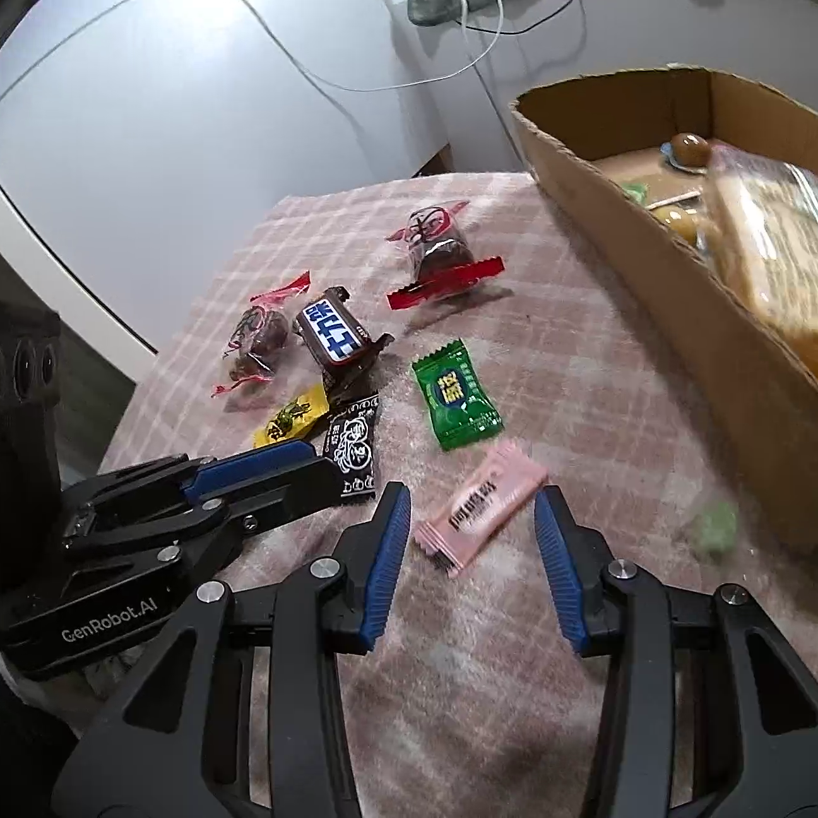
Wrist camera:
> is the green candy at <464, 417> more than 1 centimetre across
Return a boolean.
true
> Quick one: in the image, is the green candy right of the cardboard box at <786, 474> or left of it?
left
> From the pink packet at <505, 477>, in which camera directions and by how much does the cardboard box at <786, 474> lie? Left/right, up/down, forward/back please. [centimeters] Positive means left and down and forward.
-6.8, -0.7, -5.6
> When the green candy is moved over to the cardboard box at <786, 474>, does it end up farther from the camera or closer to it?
closer
